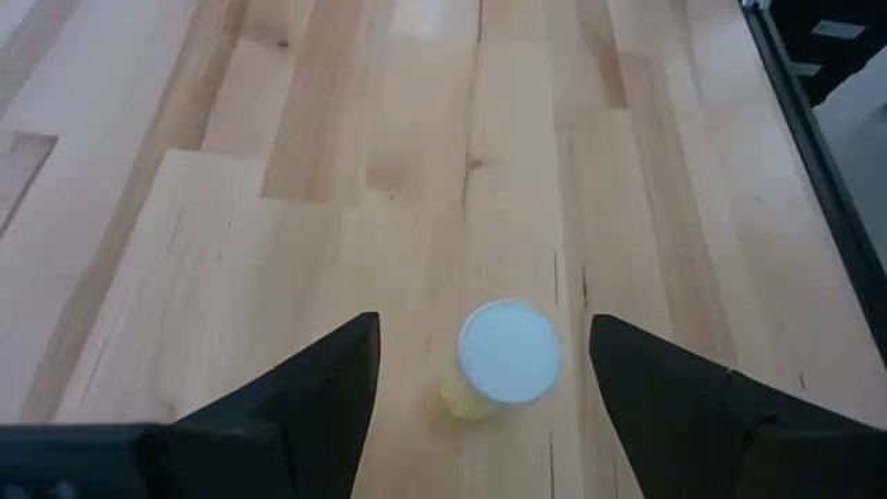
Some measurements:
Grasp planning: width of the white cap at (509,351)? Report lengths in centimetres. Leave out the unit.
2.5

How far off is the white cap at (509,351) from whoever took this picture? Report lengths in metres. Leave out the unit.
0.111

